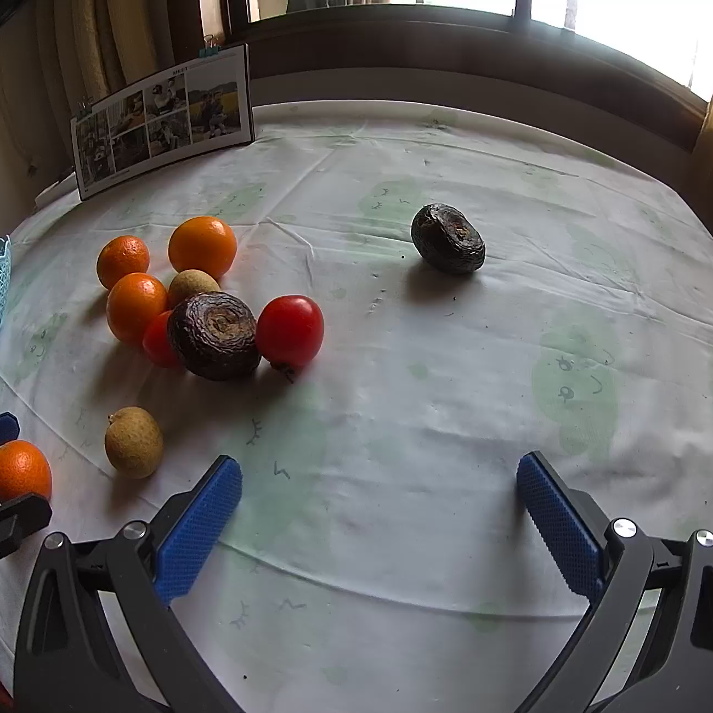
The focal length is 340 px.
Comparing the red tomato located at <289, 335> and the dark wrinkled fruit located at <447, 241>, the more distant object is the dark wrinkled fruit.
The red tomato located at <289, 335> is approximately 2.6 cm in width.
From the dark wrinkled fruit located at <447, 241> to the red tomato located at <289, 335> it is 8.9 cm.
